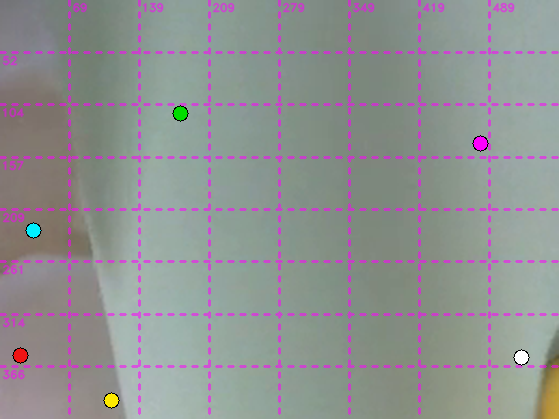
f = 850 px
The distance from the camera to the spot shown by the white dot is 6 inches.
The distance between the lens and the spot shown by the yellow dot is 5 inches.
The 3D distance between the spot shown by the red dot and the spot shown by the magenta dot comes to 3 inches.
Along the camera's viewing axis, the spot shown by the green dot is 5 inches out.
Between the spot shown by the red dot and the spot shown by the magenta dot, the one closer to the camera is the spot shown by the red dot.
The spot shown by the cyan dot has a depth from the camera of 5 inches.
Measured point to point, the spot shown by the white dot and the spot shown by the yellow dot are 3 inches apart.
